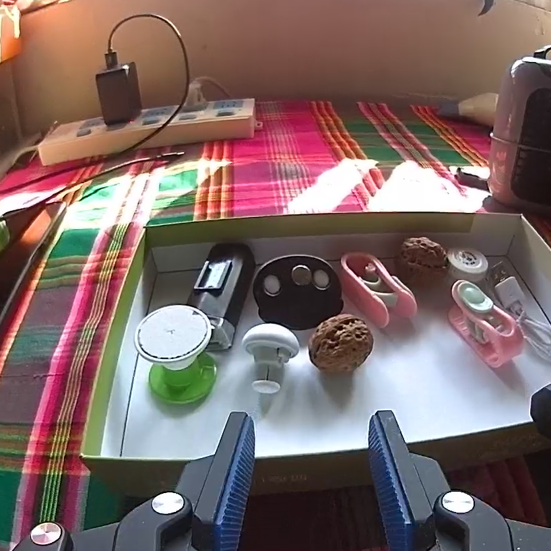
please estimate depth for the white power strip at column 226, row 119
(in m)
0.389
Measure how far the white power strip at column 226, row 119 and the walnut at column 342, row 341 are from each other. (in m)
0.315
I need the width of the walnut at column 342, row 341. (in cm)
2.9
